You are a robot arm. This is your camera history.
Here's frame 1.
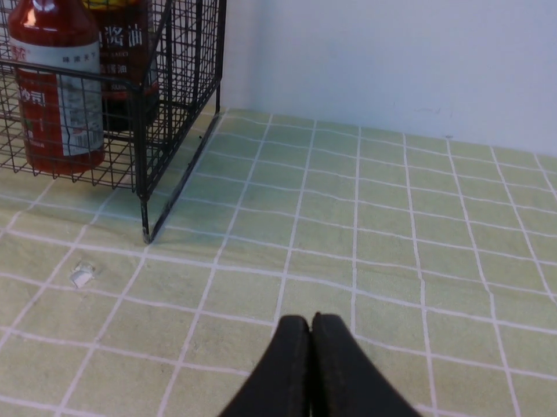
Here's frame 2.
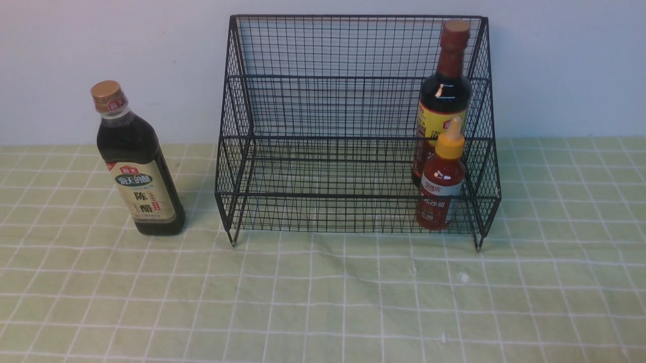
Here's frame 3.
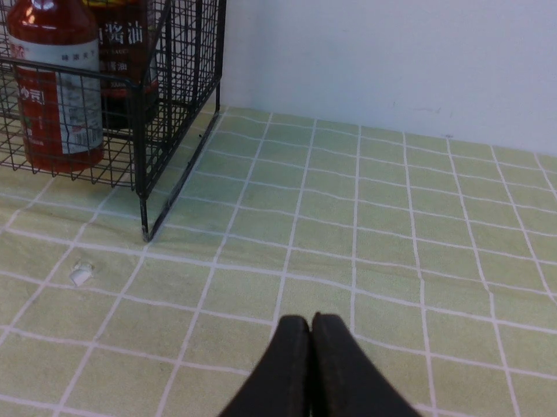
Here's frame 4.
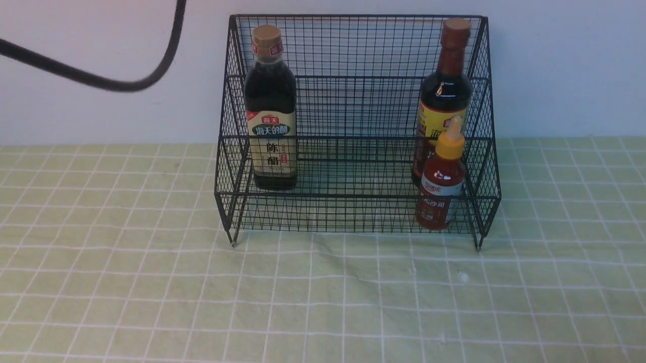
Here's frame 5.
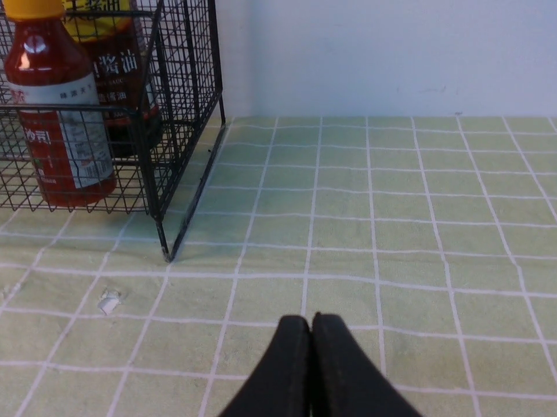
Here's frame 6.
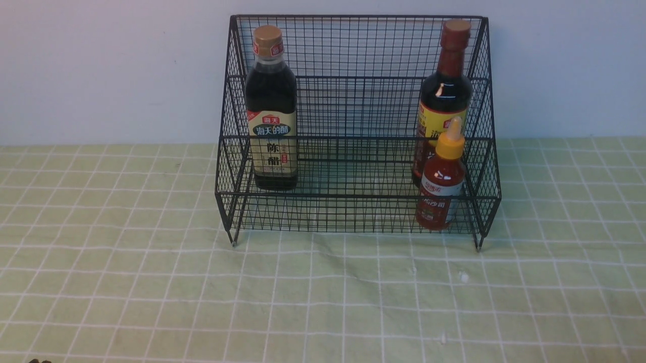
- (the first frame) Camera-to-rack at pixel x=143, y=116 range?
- The rack at pixel x=143, y=116 sits about 13.3 in away.
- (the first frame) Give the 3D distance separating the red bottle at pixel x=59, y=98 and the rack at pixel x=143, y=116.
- Just about 2.4 in.
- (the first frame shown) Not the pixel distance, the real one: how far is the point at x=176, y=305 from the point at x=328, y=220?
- 6.1 in or so.
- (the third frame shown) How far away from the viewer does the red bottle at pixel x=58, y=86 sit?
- Depth: 13.6 in.
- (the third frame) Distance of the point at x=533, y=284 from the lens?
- Looks like 15.6 in.
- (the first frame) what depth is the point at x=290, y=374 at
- Depth: 3.4 in.
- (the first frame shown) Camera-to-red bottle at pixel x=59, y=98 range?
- Approximately 13.8 in.
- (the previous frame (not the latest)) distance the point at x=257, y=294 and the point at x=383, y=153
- About 9.0 in, straight-line.
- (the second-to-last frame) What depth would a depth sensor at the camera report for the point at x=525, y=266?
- About 14.7 in from the camera.
